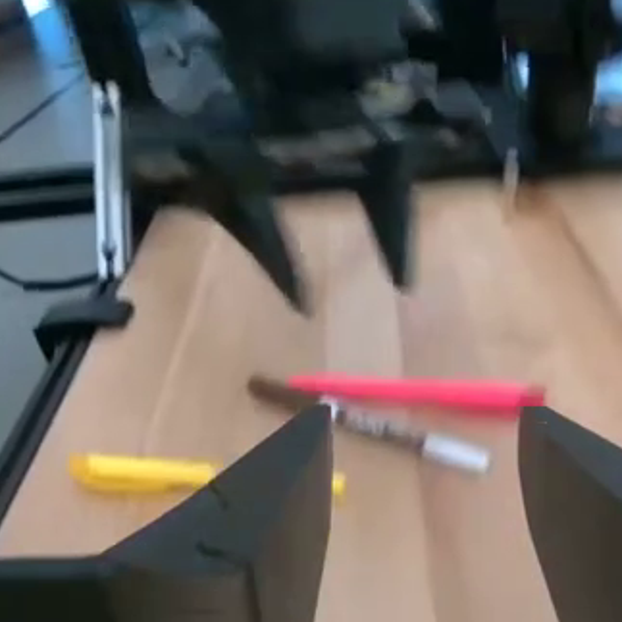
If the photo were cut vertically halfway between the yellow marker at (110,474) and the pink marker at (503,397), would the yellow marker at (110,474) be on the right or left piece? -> Left.
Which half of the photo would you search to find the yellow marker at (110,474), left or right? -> Left.
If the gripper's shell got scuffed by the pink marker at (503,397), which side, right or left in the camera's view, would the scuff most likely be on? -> Right.
